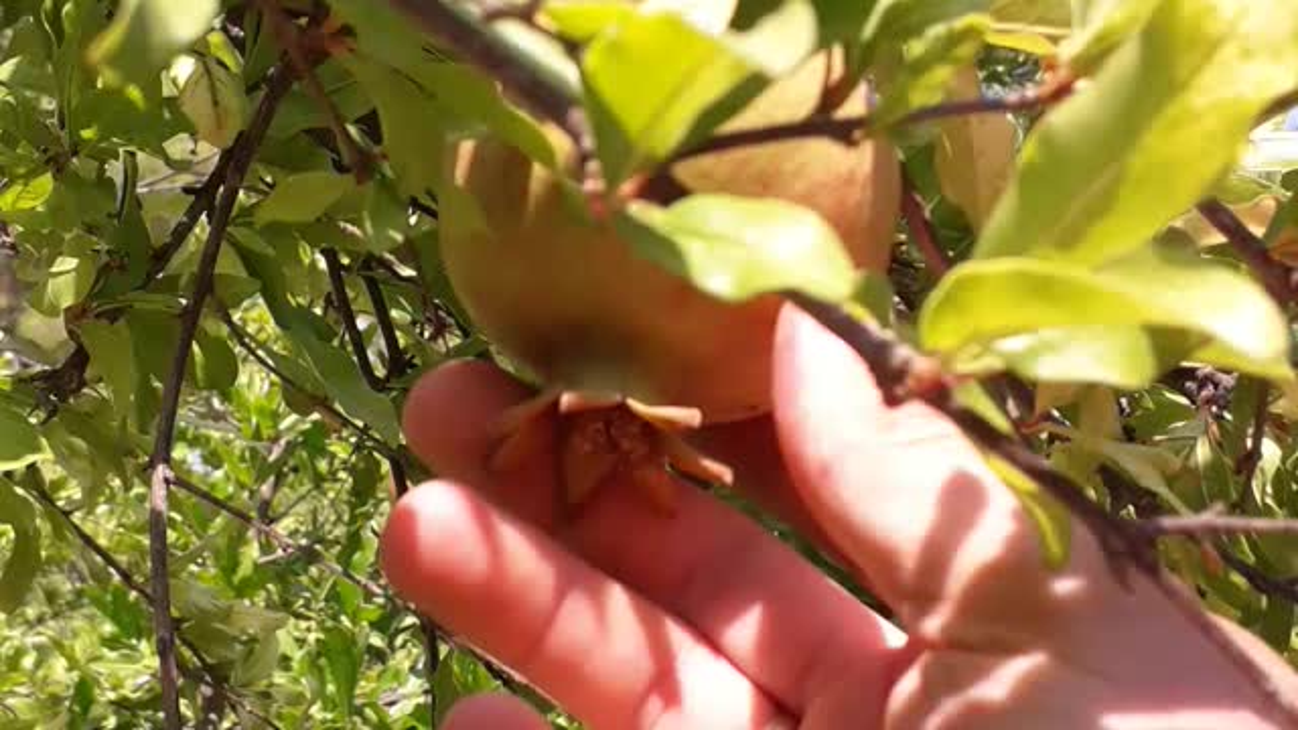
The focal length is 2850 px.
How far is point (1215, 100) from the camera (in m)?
0.383
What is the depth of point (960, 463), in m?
0.500
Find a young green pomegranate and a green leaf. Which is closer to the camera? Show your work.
Young green pomegranate: at (635, 307), depth ~ 46.3 cm
Green leaf: at (1110, 303), depth ~ 36.3 cm
Depths: 36.3 < 46.3
Closer: green leaf
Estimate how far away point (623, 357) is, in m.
0.468
